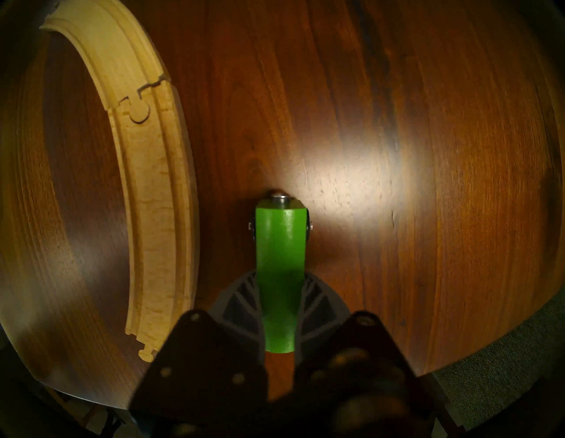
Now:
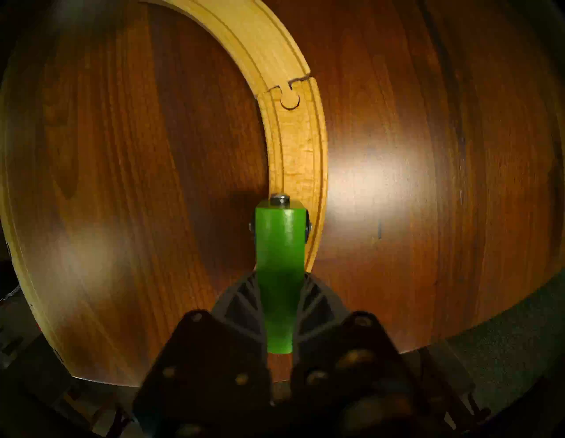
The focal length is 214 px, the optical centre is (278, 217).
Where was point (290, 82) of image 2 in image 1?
[139, 91]
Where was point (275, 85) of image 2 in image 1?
[124, 97]
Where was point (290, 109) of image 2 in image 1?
[139, 122]
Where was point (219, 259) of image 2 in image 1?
[102, 292]
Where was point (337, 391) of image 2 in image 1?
on the gripper
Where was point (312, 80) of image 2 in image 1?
[164, 83]
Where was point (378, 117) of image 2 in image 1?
[262, 122]
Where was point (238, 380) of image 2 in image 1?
on the gripper
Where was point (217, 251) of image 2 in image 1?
[99, 284]
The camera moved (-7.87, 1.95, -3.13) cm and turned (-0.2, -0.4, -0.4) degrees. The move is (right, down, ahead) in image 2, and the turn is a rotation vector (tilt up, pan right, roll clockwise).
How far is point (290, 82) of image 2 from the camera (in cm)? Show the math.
In image 1: (139, 91)
Lens distortion: too large to triangulate
Depth by eye ≈ 13.1 cm
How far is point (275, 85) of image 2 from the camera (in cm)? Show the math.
In image 1: (124, 97)
Lens distortion: too large to triangulate
Depth by eye ≈ 13.2 cm
